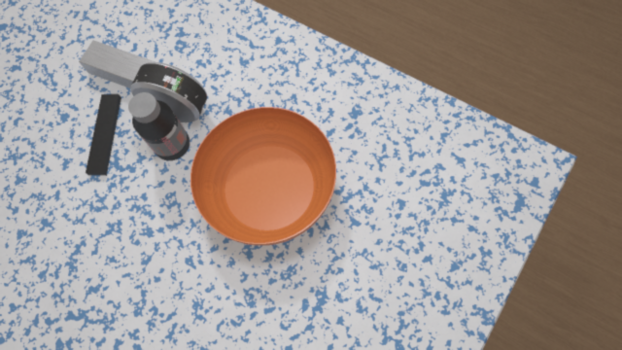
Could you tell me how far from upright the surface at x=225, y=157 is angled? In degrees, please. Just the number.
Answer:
44
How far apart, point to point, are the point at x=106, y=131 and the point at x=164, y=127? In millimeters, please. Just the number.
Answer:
120
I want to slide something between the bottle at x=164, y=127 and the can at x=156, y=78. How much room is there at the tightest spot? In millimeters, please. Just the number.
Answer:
6
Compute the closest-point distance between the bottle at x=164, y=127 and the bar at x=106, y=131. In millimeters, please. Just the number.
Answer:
53
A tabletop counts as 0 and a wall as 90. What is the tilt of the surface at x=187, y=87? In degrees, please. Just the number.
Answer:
49
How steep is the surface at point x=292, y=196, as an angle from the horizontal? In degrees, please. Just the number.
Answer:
0
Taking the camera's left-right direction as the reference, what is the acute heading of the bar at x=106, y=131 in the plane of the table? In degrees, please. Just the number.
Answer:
88
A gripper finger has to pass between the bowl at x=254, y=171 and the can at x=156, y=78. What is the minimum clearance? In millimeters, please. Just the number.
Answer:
37
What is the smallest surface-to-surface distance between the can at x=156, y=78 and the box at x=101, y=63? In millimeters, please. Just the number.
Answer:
7
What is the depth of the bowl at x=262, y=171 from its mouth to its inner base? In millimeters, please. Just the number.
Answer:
48
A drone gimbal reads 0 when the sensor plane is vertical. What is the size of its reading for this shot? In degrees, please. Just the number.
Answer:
68
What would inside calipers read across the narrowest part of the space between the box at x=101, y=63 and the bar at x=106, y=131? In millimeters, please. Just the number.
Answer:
16
